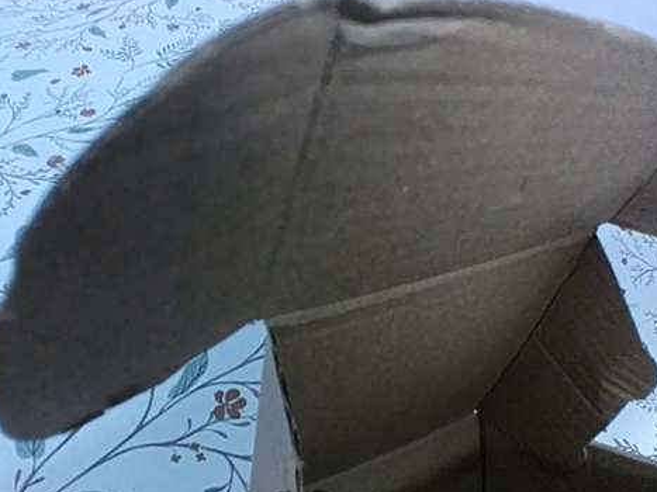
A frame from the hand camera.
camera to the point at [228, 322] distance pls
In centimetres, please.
6.6 centimetres.
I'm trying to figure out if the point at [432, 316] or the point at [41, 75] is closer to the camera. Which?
The point at [432, 316].
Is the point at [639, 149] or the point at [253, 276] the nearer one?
The point at [253, 276].
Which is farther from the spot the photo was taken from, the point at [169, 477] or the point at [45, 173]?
The point at [45, 173].
